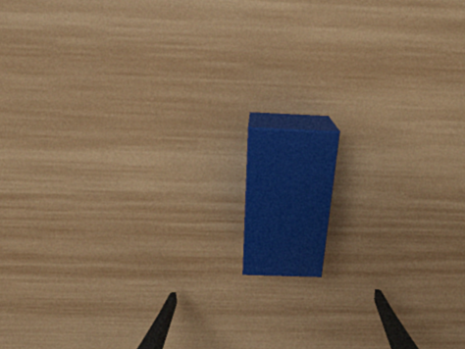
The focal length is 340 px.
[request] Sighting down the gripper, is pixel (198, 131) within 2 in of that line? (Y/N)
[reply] N
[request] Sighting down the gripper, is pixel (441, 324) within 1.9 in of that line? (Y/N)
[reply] N
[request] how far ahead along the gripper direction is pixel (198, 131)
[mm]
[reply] 7 mm
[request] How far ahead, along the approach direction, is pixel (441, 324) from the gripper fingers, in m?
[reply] 0.009 m
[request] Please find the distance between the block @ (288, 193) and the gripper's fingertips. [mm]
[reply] 59 mm
